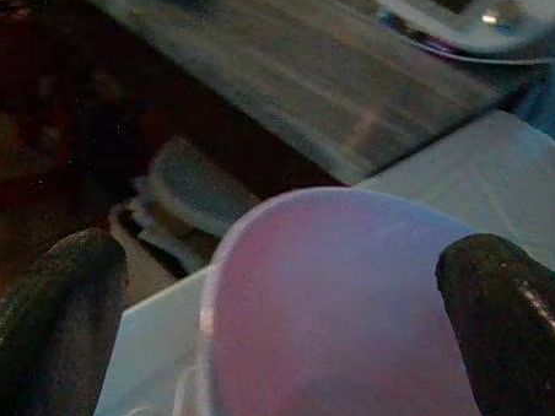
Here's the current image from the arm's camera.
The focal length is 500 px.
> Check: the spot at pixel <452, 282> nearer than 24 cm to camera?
yes
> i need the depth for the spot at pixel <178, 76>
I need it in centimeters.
42.9 cm
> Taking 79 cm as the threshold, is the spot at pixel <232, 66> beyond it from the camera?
no
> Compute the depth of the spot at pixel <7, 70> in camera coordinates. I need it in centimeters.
87.8 cm
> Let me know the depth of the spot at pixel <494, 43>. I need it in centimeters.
61.7 cm
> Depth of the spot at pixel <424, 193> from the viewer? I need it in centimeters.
35.3 cm
